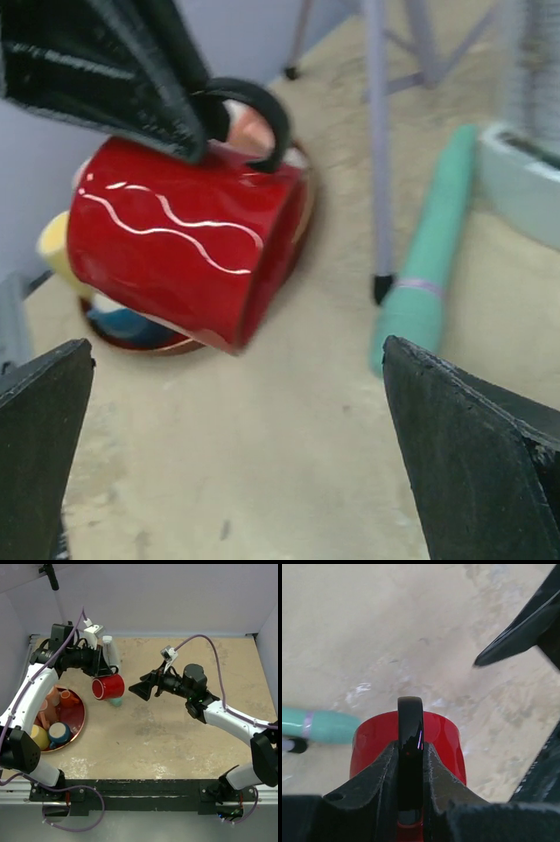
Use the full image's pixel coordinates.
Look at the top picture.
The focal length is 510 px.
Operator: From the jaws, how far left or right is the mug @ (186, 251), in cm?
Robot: left: 1.8
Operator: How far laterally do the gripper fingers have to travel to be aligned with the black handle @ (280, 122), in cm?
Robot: right: 1.6
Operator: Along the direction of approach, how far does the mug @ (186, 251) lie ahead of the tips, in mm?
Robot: 59
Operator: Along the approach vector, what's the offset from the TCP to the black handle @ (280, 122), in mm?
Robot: 83
